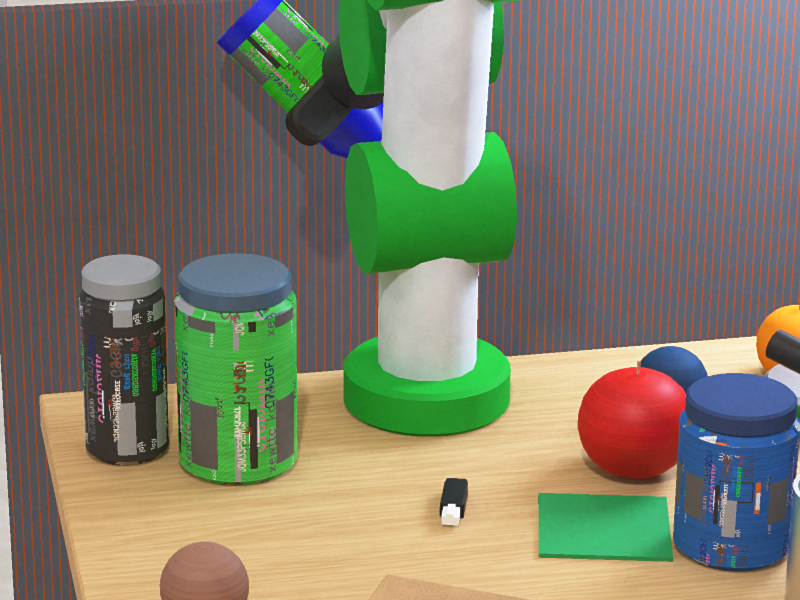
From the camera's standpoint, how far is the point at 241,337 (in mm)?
1749

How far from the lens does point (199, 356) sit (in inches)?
69.37

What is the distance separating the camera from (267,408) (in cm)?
177.8

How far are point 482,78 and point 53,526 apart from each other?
2.523ft

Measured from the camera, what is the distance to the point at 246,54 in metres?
2.130

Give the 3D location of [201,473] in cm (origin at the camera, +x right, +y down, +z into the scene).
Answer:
(-14.1, 12.3, 179.7)

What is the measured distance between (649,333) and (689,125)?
0.209m

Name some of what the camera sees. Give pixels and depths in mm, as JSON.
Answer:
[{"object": "jar", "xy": [736, 471], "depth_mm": 1655}, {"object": "plug", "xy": [453, 500], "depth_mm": 1756}]

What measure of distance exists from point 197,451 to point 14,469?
0.574 meters

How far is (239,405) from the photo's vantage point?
1769mm

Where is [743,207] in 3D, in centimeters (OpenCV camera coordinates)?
(32.4, -8.7, 238.6)

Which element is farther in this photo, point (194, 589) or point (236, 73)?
point (236, 73)

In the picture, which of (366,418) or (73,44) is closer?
(366,418)

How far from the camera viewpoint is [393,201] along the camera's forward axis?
1813 mm

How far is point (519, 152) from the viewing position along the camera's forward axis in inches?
91.12

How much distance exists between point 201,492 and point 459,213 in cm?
27.3

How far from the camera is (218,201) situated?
2.269 metres

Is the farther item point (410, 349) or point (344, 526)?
point (410, 349)
